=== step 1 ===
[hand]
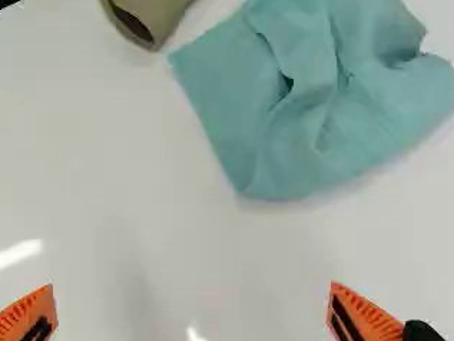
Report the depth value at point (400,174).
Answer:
Somewhere near 12.9 inches.
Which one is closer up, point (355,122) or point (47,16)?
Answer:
The closer one is point (355,122).
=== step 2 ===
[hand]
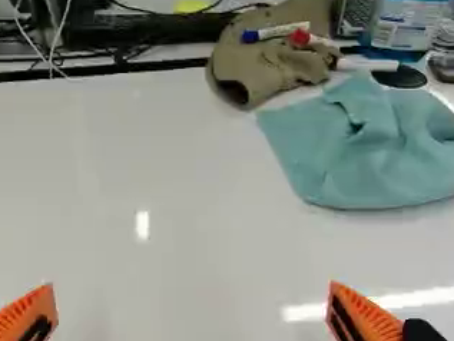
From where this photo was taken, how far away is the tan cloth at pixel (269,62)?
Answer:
The depth is 22.9 inches.
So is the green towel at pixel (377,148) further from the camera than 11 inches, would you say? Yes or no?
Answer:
yes
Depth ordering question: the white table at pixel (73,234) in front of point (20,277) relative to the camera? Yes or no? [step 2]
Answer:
no
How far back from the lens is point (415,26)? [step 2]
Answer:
The depth is 24.8 inches.
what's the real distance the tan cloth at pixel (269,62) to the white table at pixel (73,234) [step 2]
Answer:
approx 16.3 inches
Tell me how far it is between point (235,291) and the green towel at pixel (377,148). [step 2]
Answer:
I'd say 8.9 inches.
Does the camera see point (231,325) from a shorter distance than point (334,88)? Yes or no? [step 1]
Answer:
yes
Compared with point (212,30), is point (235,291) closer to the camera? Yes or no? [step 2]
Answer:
yes
